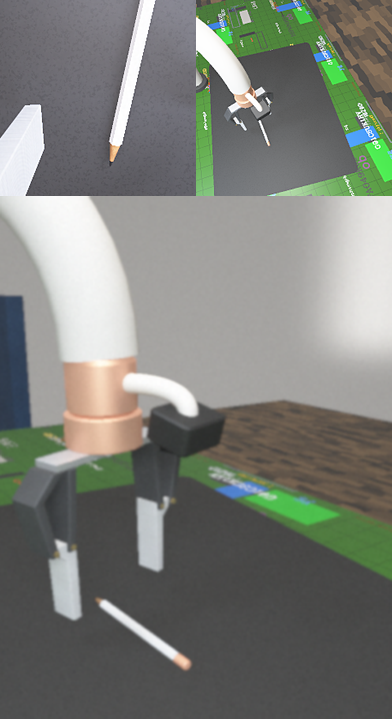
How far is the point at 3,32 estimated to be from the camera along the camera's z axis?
0.172 metres

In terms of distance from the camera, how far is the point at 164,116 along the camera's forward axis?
0.183 m

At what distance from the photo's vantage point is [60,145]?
19.6 centimetres

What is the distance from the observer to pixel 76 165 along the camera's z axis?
0.658ft

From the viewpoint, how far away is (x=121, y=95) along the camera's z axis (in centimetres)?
17.5

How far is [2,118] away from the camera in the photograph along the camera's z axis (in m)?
0.193

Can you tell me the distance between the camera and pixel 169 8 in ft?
0.524
